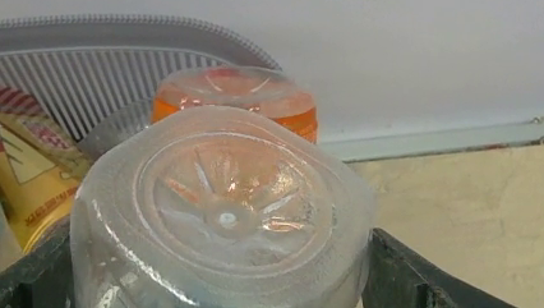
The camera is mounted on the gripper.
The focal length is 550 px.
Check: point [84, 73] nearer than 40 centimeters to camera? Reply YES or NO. YES
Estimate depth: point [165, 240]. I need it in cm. 11.8
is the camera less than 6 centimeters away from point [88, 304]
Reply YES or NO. NO
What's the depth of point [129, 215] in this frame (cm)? 12.0
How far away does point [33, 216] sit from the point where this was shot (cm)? 21.0
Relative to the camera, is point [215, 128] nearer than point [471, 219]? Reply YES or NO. YES
